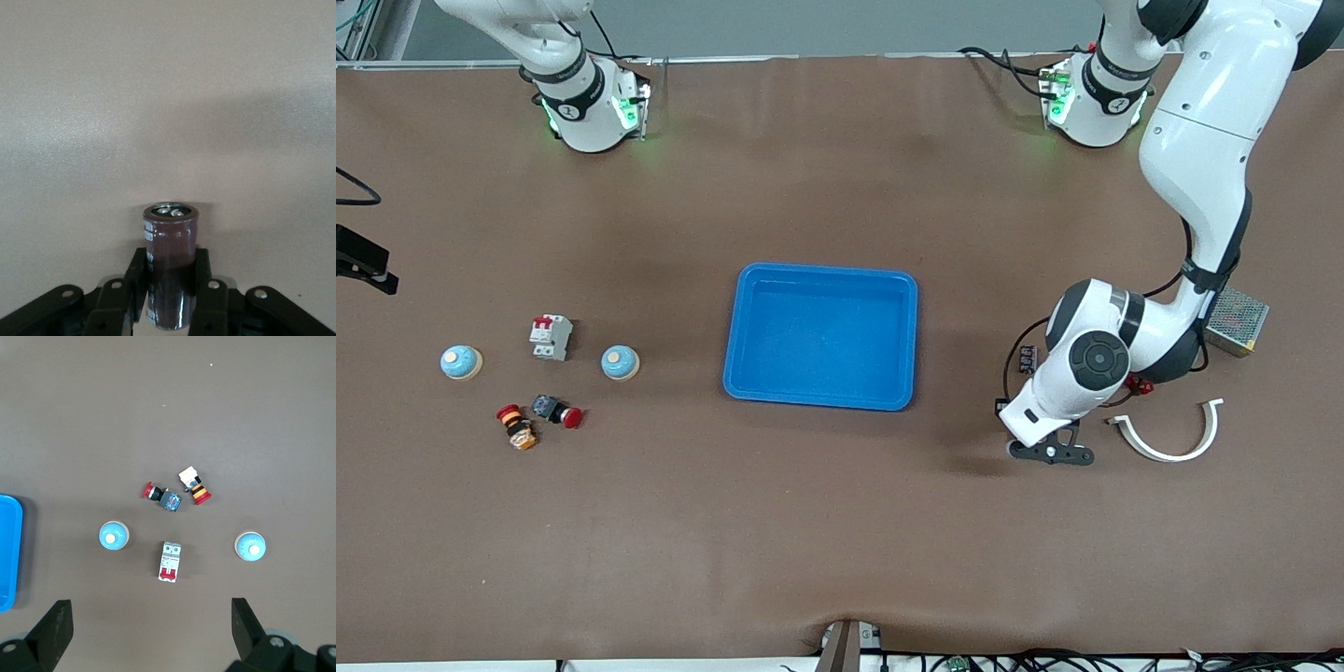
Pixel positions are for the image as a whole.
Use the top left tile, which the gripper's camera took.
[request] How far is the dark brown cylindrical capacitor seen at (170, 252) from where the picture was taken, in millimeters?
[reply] 132 mm
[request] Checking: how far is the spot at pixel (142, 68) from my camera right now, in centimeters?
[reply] 14.9 cm
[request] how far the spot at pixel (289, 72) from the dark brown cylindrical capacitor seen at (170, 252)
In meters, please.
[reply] 0.114 m
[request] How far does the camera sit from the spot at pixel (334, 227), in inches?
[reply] 6.0 in
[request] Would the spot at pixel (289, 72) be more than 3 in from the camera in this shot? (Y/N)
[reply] Y
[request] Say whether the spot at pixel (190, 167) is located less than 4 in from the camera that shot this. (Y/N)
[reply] N
